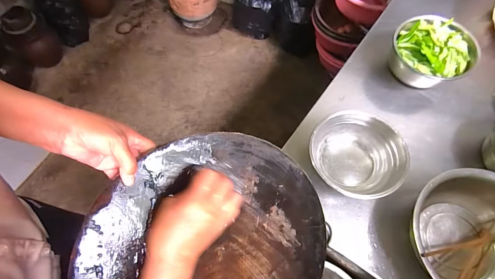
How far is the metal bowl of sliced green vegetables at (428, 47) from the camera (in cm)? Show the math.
Endpoints: (389, 53), (480, 53)
Real size: about 22.5 cm
Size in pixels = 480 - 389 = 91 px
Focal length: about 250 px
Depth = focal length * real size / size in pixels = 250 * 22.5 / 91 = 61.8 cm
